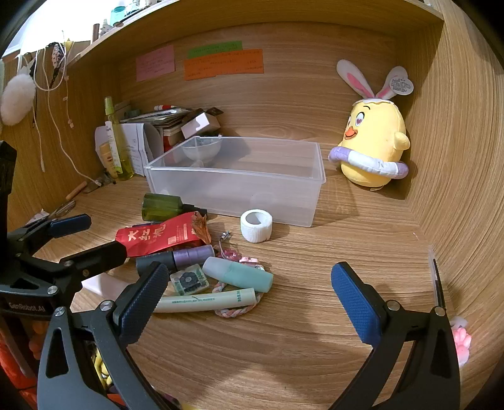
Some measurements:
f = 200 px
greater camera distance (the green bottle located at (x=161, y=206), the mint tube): The green bottle.
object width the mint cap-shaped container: 2.3cm.
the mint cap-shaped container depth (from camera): 17.8cm.
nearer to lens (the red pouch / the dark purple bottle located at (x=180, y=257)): The dark purple bottle.
